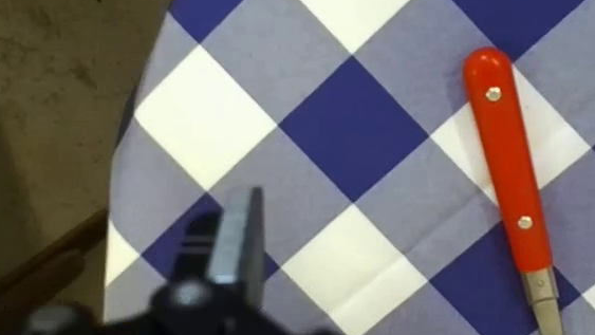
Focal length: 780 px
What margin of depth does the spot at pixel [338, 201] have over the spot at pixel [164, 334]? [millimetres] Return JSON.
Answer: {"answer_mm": 192}
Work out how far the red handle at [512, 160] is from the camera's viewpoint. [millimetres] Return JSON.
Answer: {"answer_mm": 279}
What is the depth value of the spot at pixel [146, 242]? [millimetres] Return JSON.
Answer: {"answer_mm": 324}
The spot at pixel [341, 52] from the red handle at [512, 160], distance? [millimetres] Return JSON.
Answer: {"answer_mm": 74}
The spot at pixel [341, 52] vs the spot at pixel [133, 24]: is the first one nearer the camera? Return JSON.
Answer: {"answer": true}
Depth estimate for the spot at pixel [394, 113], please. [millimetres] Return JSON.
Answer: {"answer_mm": 292}
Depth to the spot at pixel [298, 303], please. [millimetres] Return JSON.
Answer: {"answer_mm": 319}
